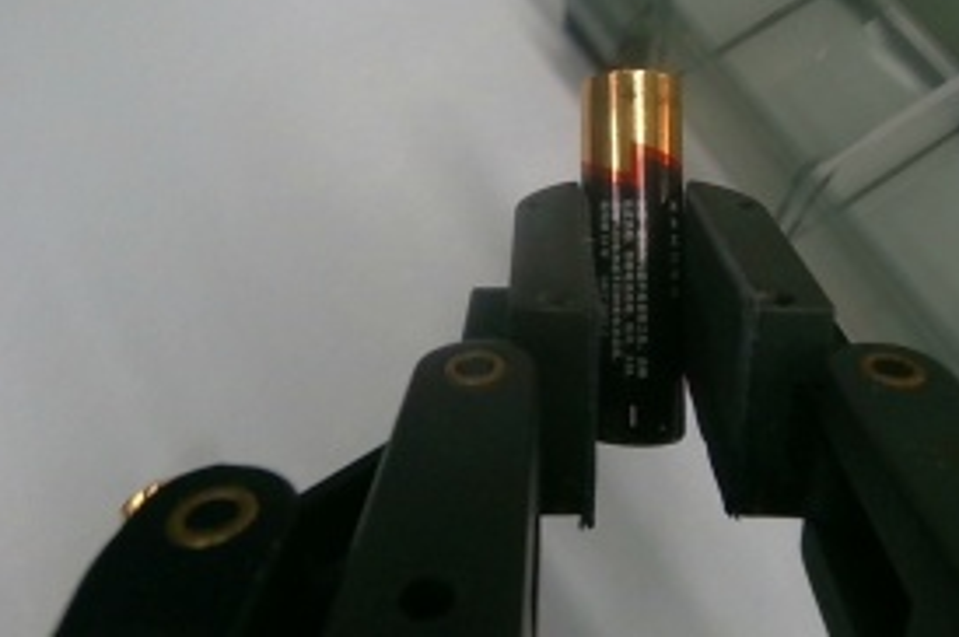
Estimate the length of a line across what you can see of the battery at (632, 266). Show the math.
True span ≈ 4.8 cm
Endpoints: (630, 71), (635, 442)
Apparent span = √((635 - 630)² + (442 - 71)²) = 371 px
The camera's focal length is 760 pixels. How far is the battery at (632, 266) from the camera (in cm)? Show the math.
Depth = focal length · true span / apparent span = 760 · 4.8 / 371 = 9.8 cm
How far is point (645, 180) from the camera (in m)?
0.099
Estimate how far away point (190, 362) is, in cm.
17.4
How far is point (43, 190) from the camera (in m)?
0.192
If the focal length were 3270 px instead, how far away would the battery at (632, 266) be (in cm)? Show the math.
Depth = focal length · true span / apparent span = 3270 · 4.8 / 371 = 42.3 cm
